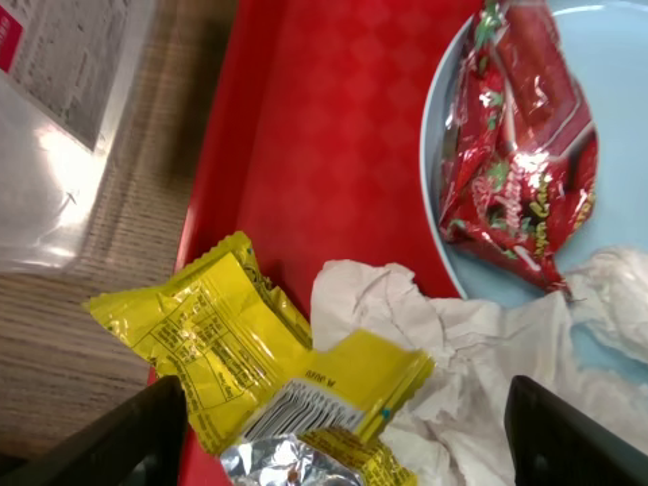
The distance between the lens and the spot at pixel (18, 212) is 5.0 inches.
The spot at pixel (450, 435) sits 5.6 inches from the camera.
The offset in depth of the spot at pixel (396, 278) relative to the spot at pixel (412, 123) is -1.2 inches.
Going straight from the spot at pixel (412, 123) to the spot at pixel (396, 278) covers 2.7 inches.
